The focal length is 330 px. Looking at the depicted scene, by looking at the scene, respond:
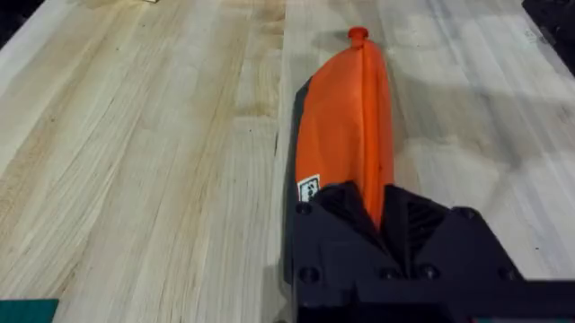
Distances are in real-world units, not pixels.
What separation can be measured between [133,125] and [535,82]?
18.78 inches

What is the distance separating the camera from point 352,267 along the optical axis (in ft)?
0.400

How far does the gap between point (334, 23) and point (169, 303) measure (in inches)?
15.61

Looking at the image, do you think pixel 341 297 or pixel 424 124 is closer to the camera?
pixel 341 297

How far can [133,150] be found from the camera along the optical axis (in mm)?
301

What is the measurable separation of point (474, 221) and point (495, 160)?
8.72 inches

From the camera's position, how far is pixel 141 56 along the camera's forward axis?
0.378 metres

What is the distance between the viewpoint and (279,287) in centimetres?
24.0

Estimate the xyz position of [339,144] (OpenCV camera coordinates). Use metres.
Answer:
(0.034, -0.013, 0.208)

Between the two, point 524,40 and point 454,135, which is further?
point 524,40

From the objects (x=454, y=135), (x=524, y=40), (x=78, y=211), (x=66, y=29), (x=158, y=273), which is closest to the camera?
(x=158, y=273)

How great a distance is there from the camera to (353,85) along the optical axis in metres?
0.217

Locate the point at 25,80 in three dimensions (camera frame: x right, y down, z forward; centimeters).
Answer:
(-27.0, -8.8, 34.1)

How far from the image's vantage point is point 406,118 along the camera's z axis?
35.4 cm

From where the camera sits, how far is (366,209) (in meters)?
0.167

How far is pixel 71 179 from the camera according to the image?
0.910 feet

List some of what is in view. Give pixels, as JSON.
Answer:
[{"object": "small white label", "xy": [309, 188]}]

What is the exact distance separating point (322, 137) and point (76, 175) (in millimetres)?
214
